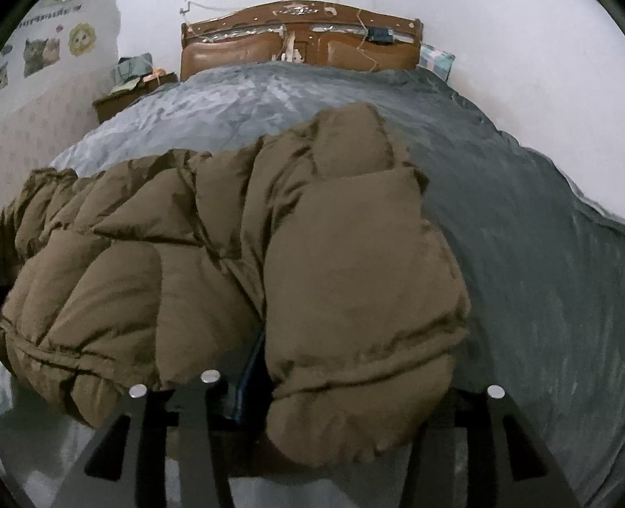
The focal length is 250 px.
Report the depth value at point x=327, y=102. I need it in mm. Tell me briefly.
Close to 722 millimetres.
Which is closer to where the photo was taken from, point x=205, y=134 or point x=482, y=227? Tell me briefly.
Should be point x=482, y=227.
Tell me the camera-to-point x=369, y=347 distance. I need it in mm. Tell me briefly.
I'd estimate 70 millimetres.
